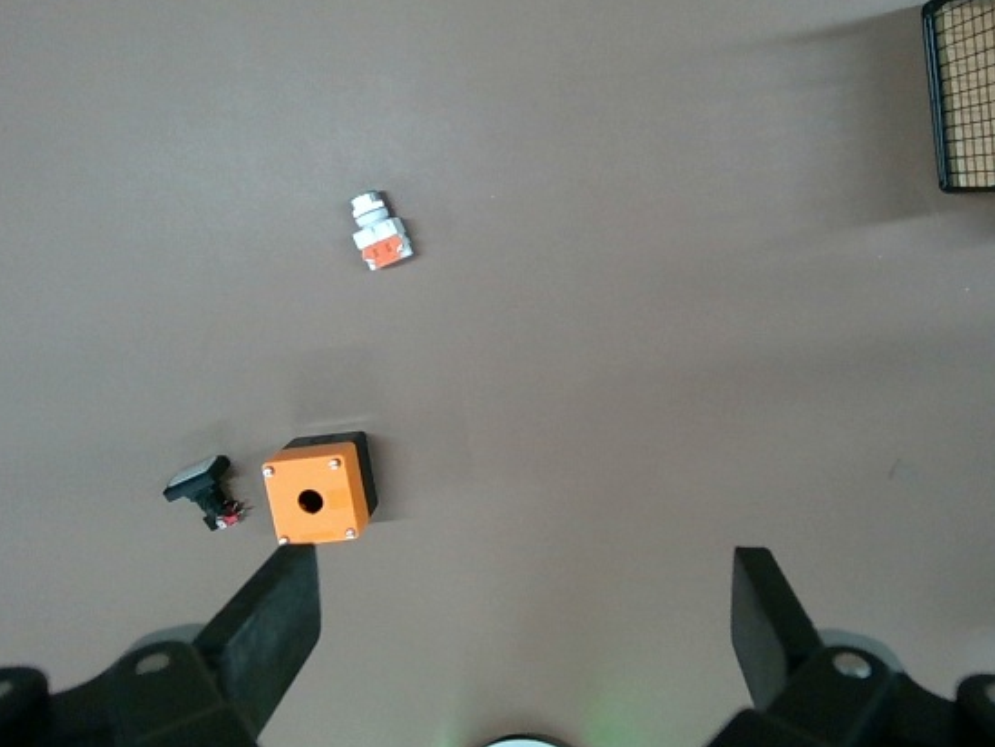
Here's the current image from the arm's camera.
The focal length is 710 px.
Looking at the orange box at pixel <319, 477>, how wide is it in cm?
Roughly 8.8 centimeters

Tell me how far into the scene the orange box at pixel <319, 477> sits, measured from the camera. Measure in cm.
Roughly 59.6 centimeters

